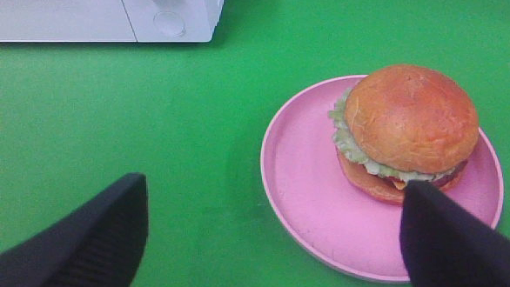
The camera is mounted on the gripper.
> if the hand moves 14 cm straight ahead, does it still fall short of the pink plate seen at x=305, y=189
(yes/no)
yes
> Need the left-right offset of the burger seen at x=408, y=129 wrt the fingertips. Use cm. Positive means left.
-9.9
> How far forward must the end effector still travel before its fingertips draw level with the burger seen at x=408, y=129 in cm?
18.7
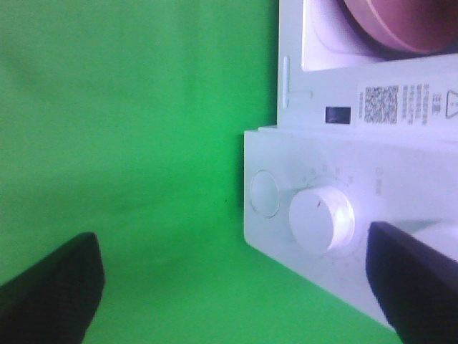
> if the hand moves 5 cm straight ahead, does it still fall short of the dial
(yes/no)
yes
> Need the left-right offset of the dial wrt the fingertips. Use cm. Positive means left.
-5.2
